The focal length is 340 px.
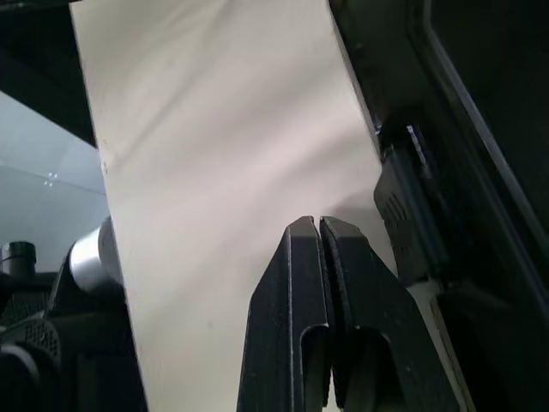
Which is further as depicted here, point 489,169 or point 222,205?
point 222,205

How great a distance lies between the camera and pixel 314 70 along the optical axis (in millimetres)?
126

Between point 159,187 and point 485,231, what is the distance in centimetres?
12.1

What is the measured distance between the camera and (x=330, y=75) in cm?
12.2

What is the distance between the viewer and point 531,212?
71 mm

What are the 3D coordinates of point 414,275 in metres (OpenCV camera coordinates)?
(0.035, 0.017, 0.081)

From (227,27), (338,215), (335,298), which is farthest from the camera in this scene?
(227,27)

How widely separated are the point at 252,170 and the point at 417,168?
0.204 ft

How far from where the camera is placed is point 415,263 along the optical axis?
79mm

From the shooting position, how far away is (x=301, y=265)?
70 millimetres

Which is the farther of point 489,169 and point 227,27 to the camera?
point 227,27

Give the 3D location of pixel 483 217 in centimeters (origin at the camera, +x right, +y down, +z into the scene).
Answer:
(4.8, 0.3, 7.5)

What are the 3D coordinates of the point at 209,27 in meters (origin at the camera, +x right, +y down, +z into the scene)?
(-0.029, -0.086, 0.162)

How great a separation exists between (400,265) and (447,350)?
0.89 inches

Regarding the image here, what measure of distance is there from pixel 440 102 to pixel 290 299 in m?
0.065

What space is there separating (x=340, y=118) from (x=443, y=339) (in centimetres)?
7.3

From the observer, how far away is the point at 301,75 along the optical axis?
0.128 meters

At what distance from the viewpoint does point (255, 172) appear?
0.414 feet

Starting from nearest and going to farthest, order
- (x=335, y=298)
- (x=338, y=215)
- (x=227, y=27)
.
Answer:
(x=335, y=298) < (x=338, y=215) < (x=227, y=27)

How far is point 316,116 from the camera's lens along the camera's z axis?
0.121 m

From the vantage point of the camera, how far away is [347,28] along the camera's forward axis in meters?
0.119

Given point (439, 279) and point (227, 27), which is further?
point (227, 27)

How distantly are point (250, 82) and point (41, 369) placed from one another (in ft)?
0.695
